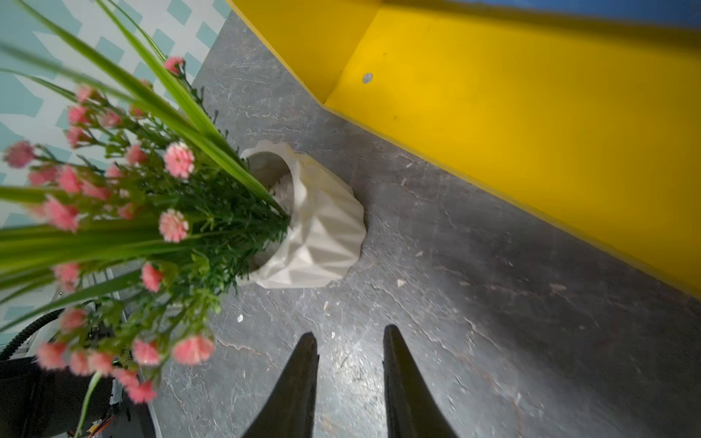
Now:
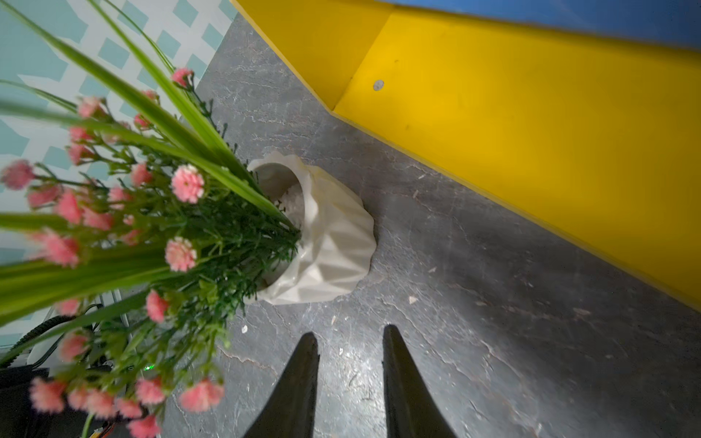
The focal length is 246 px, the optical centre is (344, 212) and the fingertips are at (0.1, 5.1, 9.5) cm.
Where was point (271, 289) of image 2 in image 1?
[262, 270]
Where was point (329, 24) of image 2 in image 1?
[319, 18]
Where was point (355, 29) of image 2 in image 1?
[344, 23]
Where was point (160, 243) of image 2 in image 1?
[154, 218]
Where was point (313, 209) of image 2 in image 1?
[302, 193]
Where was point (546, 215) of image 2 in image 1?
[525, 198]
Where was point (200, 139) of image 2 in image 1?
[192, 124]
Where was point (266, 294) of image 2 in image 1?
[258, 275]
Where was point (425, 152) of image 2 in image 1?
[412, 142]
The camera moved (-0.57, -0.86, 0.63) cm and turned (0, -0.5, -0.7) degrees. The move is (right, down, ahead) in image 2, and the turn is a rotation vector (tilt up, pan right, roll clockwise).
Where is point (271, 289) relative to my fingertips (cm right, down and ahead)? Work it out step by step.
In image 1: (262, 270)
Lens distortion: small
With the camera's turn undone = (262, 270) rotated by (0, 0.5, 0.7) degrees = (264, 269)
Parallax in y = 269 - 289 = -20 px
Pixels from centre = 269 - 212 = 57 px
Depth = (focal length * move down - pixels from centre * move ahead) / parallax = (246 * (-0.86) - 57 * 0.63) / (-20) = (-211.56 - 35.91) / (-20) = -247.47 / (-20) = 12.4 cm
Right of the camera: about -3.7 cm
Down from the camera: about 3.6 cm
From the fingertips = (right, down, depth) - fingertips = (-3.7, 3.6, 12.4) - (0.1, 5.1, 9.5) = (-3.8, -1.5, 2.9) cm
Between the fingers? no
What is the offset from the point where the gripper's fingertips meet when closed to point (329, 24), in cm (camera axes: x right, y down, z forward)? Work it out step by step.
In image 1: (319, 18)
Lens distortion: small
With the camera's turn undone = (319, 18) rotated by (0, 0.5, 0.7) degrees = (324, 18)
Parallax in y = 18 - 24 = -6 px, too small to triangulate
Estimated depth: about 19.1 cm
Right of the camera: about -1.1 cm
Down from the camera: about -13.6 cm
From the fingertips = (right, down, depth) - fingertips = (-1.1, -13.6, 19.1) - (0.1, 5.1, 9.5) = (-1.2, -18.7, 9.6) cm
Between the fingers? no
